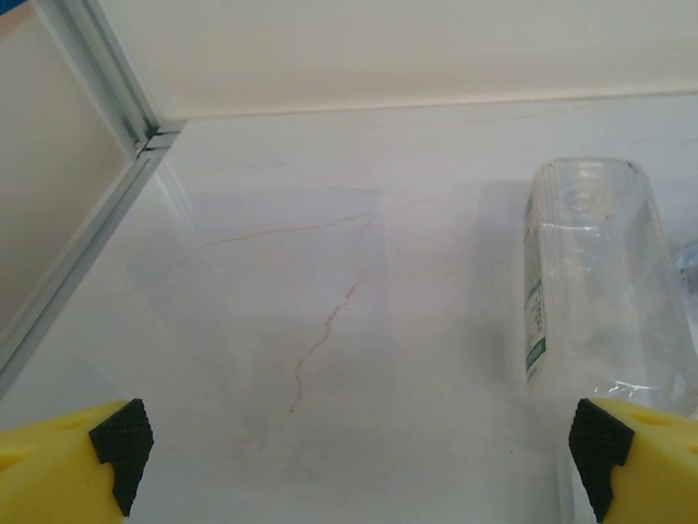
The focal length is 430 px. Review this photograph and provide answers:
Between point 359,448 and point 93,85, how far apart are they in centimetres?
43.6

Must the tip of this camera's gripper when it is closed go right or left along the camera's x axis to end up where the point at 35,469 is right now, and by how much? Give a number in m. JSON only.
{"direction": "left", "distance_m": 0.049}

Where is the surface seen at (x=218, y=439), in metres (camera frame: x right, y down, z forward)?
(-0.068, 0.093, 0.222)

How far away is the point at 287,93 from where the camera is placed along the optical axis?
0.45m

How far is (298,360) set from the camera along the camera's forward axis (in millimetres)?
248

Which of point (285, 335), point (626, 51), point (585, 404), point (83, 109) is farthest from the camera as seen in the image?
point (83, 109)

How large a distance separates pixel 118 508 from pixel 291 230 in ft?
0.81

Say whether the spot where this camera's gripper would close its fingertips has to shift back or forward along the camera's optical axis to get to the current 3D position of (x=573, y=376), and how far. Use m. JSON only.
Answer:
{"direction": "forward", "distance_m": 0.080}

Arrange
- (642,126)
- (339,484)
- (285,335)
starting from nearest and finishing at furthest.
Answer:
(339,484) → (285,335) → (642,126)

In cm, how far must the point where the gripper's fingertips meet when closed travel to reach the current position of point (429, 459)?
13.0

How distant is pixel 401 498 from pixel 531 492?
5.7cm

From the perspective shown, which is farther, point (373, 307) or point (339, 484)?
point (373, 307)

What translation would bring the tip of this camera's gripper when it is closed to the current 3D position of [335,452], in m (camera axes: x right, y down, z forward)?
(-0.009, 0.059, 0.117)

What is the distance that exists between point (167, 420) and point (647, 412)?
0.739 feet

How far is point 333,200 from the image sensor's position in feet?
1.11

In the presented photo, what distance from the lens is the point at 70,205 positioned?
40.4cm

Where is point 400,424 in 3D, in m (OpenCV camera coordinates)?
(0.026, 0.082, 0.216)

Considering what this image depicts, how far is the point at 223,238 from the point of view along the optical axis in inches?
12.83

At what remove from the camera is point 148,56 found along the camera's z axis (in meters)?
0.44

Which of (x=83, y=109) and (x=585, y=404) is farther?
(x=83, y=109)

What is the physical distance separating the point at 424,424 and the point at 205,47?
40.5 centimetres

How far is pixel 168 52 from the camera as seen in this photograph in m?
0.43

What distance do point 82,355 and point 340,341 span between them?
0.542 ft

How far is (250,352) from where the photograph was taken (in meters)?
0.26

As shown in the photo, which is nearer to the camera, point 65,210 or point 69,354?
point 69,354

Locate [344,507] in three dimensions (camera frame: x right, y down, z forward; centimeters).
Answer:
(-0.3, 11.2, 19.4)

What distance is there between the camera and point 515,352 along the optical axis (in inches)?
9.22
